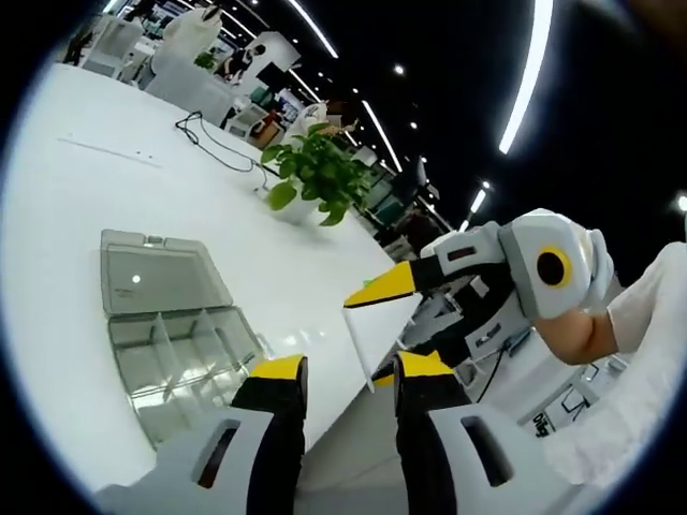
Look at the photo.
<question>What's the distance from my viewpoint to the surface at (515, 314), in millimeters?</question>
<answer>133 millimeters</answer>
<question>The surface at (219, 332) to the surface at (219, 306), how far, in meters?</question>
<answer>0.045 meters</answer>
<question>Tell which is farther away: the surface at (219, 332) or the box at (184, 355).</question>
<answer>The surface at (219, 332)</answer>
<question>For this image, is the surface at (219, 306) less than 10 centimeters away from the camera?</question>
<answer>No</answer>
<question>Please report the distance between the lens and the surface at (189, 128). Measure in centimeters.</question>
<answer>56.0 centimeters</answer>
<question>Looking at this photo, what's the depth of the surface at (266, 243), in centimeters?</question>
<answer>48.9 centimeters</answer>
